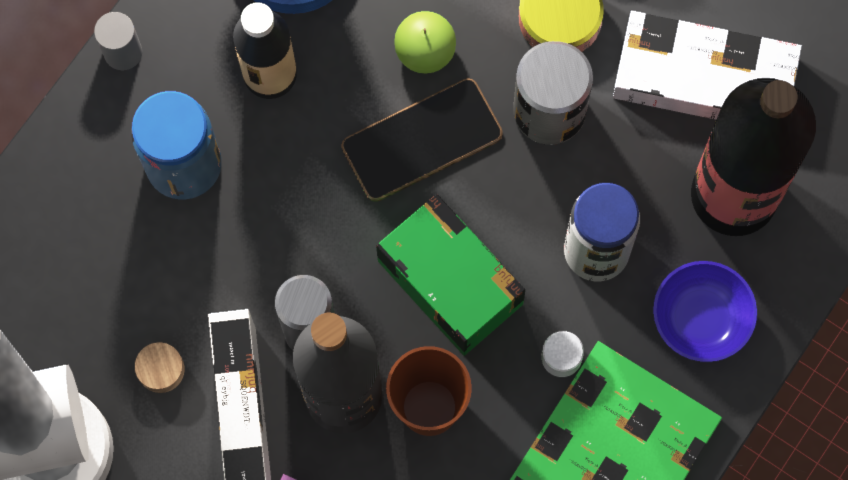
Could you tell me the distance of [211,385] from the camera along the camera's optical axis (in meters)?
2.189

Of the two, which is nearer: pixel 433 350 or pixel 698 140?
pixel 433 350

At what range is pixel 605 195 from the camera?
208.8 centimetres

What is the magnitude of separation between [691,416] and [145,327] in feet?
1.785

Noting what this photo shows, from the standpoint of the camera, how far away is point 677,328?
219.5 centimetres

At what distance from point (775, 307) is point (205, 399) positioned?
57.0 centimetres

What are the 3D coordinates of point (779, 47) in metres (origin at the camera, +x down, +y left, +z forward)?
(-0.193, -0.357, 2.234)

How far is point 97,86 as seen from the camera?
2.269 metres

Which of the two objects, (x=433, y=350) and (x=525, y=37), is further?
(x=525, y=37)

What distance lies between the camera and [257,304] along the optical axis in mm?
2210

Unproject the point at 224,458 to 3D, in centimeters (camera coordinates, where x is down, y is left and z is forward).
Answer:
(20.5, 18.7, 208.7)

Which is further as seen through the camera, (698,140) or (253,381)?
(698,140)

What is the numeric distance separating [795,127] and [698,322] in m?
0.296

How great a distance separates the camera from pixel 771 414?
2.996 m

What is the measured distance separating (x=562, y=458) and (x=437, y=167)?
31.9cm

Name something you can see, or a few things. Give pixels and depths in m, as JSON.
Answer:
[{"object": "bottle", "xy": [338, 373], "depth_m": 1.966}, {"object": "cylinder", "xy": [118, 40], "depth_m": 2.212}]

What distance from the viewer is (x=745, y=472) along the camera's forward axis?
9.766 feet

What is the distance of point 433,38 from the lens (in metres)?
2.219
